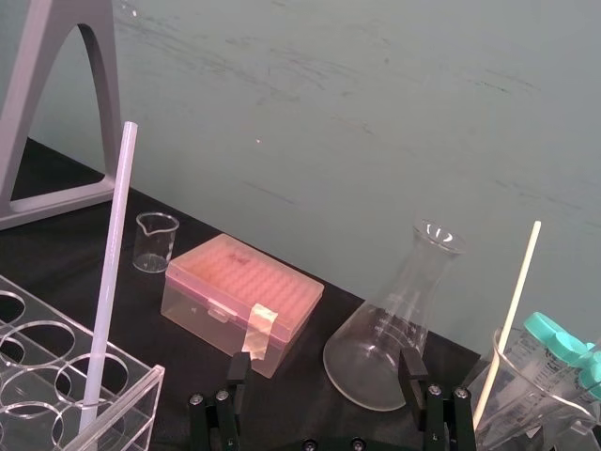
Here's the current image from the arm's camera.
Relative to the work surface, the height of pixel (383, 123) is 172mm.
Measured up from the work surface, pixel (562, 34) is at 367mm.
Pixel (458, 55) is 303mm above the work surface.
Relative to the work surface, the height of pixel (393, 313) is 75mm.
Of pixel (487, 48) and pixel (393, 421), pixel (487, 48) is higher.
